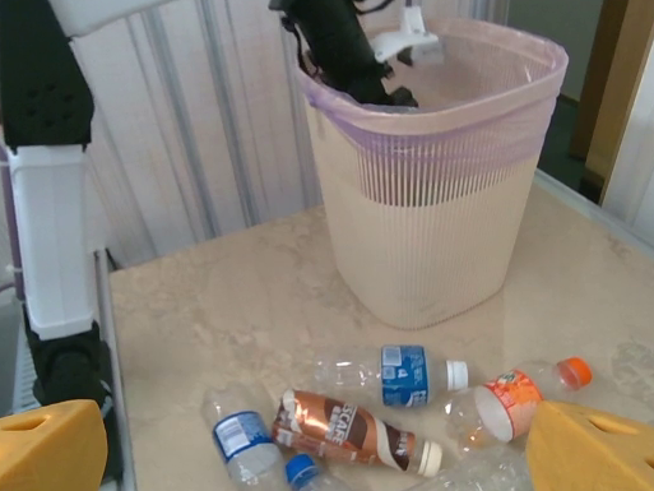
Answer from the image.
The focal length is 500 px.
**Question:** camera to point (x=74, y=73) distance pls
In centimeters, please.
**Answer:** 36.8 centimeters

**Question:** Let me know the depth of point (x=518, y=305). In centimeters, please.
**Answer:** 65.2 centimeters

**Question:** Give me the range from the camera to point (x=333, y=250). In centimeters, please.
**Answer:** 77.0 centimeters

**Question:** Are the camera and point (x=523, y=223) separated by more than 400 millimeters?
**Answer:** yes

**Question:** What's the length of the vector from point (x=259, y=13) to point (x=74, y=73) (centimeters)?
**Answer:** 42.0 centimeters

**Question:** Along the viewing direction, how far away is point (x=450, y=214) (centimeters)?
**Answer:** 51.8 centimeters

